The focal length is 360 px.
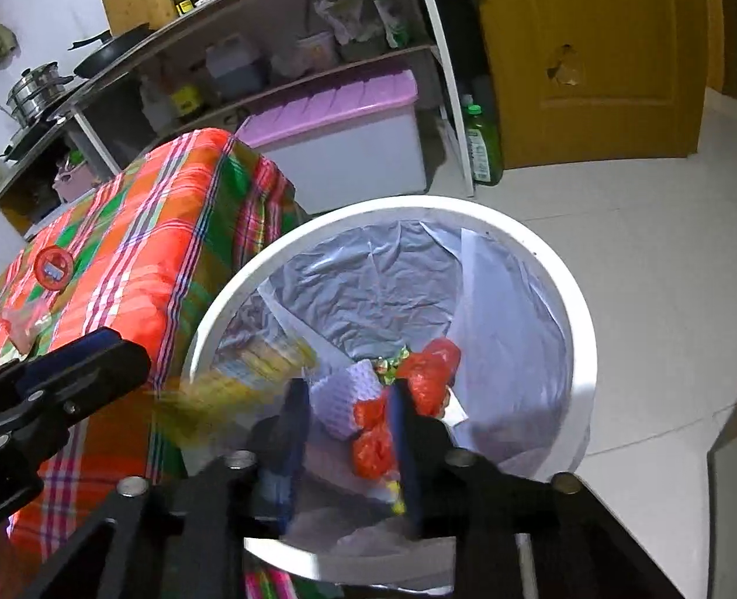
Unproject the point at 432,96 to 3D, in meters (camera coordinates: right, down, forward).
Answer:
(0.234, -0.705, 1.102)

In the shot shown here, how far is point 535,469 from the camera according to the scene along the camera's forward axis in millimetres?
124

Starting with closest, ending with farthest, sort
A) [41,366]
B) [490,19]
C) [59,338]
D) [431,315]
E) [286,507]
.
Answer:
1. [286,507]
2. [41,366]
3. [59,338]
4. [431,315]
5. [490,19]

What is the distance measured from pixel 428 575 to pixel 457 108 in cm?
88.4

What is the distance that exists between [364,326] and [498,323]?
5.36 inches

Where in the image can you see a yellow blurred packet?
(255,376)

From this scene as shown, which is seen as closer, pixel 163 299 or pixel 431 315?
pixel 163 299

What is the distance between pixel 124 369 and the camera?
4.33 inches

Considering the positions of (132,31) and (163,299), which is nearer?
(163,299)

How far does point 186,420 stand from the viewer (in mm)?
168

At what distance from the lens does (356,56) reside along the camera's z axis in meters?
0.89

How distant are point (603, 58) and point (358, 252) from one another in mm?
995

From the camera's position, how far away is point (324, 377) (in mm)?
319

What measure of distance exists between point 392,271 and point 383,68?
0.94 meters

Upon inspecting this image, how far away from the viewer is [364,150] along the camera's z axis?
0.90 m

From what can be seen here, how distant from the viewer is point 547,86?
768 millimetres

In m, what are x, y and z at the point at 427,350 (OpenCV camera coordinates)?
(0.053, 0.045, 0.317)

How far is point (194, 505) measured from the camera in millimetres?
59
